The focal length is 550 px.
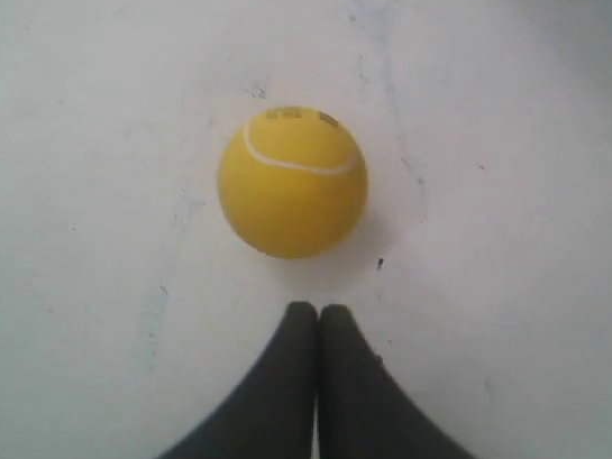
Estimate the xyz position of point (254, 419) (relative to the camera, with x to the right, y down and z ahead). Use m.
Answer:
(-0.007, 0.025, 0.076)

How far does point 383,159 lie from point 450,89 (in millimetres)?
48

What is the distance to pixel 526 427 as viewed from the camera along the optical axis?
259 millimetres

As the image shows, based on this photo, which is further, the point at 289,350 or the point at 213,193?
the point at 213,193

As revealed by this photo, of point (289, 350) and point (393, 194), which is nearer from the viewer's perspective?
point (289, 350)

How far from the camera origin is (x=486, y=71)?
264 millimetres

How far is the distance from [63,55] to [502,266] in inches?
8.67

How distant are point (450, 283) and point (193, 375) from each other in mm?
122

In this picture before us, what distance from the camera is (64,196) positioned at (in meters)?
0.241

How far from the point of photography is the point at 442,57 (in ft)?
0.857

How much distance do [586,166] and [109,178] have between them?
0.733ft

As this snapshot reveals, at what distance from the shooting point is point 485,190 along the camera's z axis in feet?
0.857

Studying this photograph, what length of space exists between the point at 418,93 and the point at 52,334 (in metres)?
0.194

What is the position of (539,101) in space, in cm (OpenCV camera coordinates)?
(11.4, -6.2, 26.6)

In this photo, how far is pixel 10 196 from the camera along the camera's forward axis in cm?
23.9

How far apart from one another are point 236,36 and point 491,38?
123 mm

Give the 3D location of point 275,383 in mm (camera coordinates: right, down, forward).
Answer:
(-5, 23, 85)

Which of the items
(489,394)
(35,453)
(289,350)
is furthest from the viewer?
(489,394)

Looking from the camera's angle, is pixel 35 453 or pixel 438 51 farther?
pixel 438 51

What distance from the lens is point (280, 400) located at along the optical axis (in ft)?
0.265

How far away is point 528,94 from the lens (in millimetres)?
265

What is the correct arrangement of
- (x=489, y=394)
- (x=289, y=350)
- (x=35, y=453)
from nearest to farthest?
(x=289, y=350)
(x=35, y=453)
(x=489, y=394)

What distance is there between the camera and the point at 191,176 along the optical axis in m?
0.247
